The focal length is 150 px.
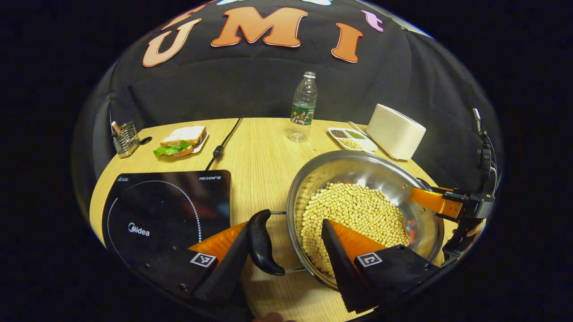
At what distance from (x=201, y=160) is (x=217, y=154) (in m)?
0.05

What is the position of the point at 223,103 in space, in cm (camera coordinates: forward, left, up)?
(53.0, 26.9, 28.2)

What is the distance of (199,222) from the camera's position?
0.438 ft

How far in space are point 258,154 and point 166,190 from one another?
232 mm

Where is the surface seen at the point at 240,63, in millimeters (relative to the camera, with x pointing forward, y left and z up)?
(420, 180, 445)

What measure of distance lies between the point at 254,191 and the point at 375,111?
0.53 meters

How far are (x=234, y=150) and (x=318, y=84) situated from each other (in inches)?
17.99

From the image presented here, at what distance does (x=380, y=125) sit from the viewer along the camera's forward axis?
1.397ft

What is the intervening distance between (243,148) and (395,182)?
1.211 feet

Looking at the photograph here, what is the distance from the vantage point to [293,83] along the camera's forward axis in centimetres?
51.5

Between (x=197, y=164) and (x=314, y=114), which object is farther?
(x=314, y=114)

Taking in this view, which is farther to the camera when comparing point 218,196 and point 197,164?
point 197,164

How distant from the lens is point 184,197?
0.516ft

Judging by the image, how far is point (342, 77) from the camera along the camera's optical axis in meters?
0.49

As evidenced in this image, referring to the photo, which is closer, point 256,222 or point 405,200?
point 256,222

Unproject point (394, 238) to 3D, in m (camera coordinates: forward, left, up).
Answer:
(0.154, -0.183, -0.147)

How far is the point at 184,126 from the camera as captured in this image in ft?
1.52

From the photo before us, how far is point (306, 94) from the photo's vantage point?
33.5 centimetres

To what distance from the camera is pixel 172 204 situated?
143 millimetres

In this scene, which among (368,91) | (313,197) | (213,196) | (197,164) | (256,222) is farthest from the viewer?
(368,91)

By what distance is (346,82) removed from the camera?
1.662 ft

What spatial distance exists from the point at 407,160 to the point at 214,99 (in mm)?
812

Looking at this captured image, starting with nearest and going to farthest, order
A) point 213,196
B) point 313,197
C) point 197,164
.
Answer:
1. point 213,196
2. point 313,197
3. point 197,164
